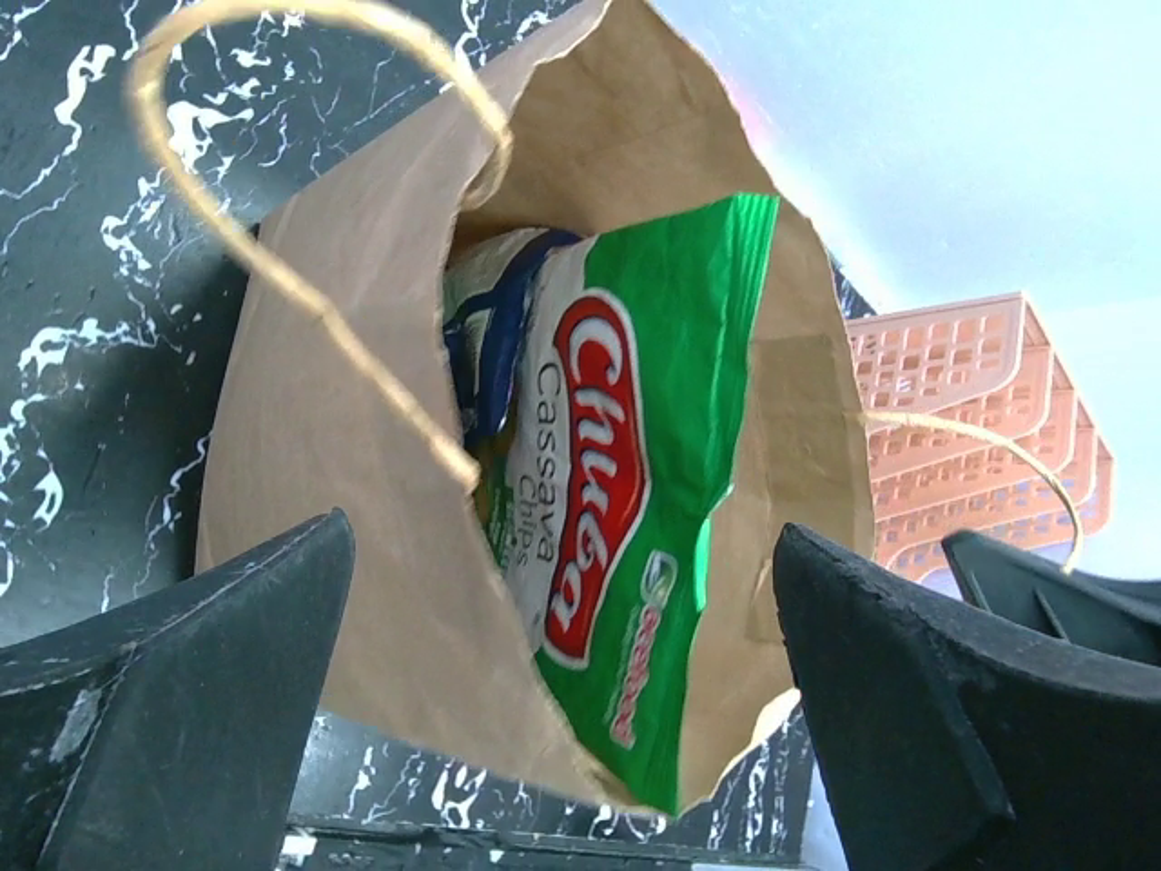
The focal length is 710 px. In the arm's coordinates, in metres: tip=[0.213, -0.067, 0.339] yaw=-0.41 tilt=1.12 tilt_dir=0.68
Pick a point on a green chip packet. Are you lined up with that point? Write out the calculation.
Green chip packet: at (619, 420)
Where the gripper would land if lowered straight down: (159, 497)
Offset right in the picture ≈ 0.078 m
Offset up in the picture ≈ 0.031 m
Picture right, in the arm's axes = (cos(yaw), sin(yaw)) = (cos(-0.41), sin(-0.41)) = (0.917, -0.399)
Picture up, in the arm's axes = (-sin(yaw), cos(yaw)) = (0.399, 0.917)
Move = offset right × picture right + offset up × picture up = 0.078 × (0.917, -0.399) + 0.031 × (0.399, 0.917) = (0.084, -0.003) m
Goal = tip + move = (0.213, -0.067) + (0.084, -0.003) = (0.297, -0.070) m
Length of the move = √(0.084² + (-0.003)²) = 0.084 m
Lined up (within 0.02 m)? 0.084 ≥ 0.02, so no
